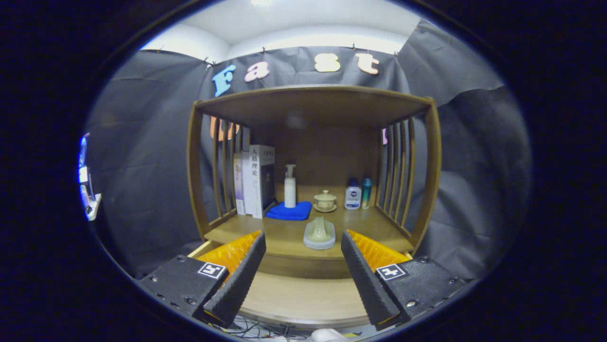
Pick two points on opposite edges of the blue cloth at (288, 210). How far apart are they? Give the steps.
Real size ≈ 14.5 cm
Edge pixels: (268, 210), (310, 210)
Apparent size = 310 − 268 = 42 px
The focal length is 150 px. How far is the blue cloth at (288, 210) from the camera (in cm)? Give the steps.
Depth = focal length × real size ÷ apparent size = 150 × 14.5 ÷ 42 = 51.8 cm
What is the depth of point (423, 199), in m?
0.261
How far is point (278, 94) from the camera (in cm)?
27.1
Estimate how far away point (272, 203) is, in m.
0.583
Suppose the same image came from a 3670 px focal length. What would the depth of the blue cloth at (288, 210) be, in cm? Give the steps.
Depth = focal length × real size ÷ apparent size = 3670 × 14.5 ÷ 42 = 1267.0 cm
